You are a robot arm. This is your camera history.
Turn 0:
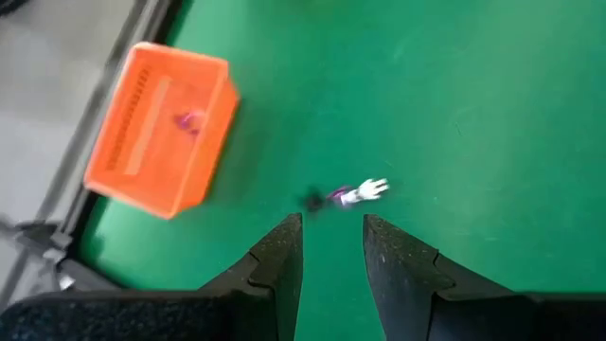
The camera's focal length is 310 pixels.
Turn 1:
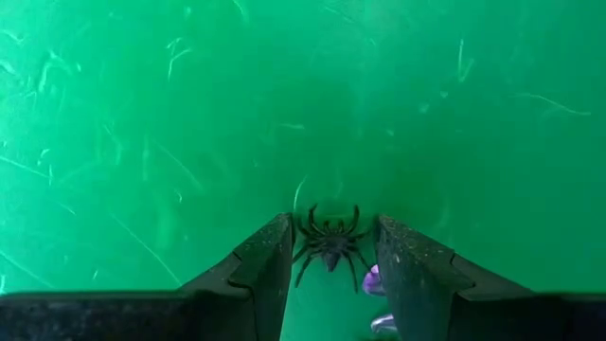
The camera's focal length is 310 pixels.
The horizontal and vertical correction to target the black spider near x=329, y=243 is 0.2 centimeters to the left and 0.3 centimeters down.
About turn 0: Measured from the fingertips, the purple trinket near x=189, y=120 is 28.2 centimeters away.
